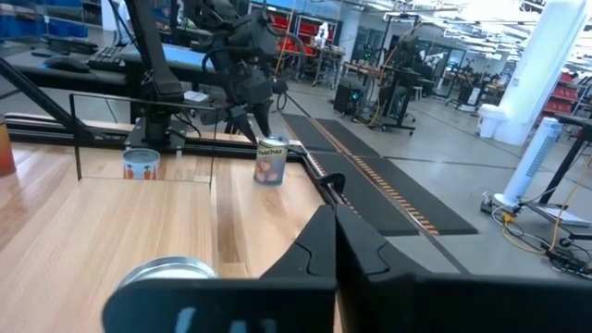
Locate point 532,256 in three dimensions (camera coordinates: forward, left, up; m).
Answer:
(2.246, -1.749, -0.663)

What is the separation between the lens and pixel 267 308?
3.6cm

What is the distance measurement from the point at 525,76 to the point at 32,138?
5.512 m

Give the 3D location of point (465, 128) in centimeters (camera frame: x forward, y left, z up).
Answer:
(525.6, -290.4, 71.6)

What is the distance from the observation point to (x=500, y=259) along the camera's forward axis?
2139 mm

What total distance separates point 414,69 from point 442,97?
105.6 centimetres

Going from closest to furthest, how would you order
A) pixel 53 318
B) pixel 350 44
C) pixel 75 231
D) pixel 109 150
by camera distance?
pixel 53 318, pixel 75 231, pixel 109 150, pixel 350 44

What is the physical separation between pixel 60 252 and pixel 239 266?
0.211m

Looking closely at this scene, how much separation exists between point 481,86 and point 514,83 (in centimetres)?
60.4

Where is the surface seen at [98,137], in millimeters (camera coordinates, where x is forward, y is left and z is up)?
(676, 459, 71)

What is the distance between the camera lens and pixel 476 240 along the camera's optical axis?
231.0 centimetres

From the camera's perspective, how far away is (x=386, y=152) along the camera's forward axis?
385.2 centimetres

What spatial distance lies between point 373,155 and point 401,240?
1.670 metres

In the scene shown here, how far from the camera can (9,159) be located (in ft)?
1.699

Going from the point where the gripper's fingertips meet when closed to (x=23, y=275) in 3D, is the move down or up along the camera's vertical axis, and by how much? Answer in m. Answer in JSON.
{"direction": "down", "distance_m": 0.089}

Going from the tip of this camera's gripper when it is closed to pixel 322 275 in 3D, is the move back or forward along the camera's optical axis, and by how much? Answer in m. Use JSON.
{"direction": "back", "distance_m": 0.049}

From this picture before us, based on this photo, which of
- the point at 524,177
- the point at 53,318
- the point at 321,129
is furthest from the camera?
the point at 321,129

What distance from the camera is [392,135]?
4.706m

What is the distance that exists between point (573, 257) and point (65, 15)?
252.76 inches

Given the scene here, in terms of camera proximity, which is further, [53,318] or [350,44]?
[350,44]

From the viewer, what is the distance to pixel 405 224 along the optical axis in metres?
2.297

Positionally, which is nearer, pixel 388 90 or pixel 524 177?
pixel 524 177

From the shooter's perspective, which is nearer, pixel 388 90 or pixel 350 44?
pixel 388 90

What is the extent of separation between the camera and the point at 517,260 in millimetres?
2167

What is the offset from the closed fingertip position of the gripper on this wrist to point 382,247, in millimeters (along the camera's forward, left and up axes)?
(-36, -9, -1)

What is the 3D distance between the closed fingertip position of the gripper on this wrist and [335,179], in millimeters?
613

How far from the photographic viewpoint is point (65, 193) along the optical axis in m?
0.505
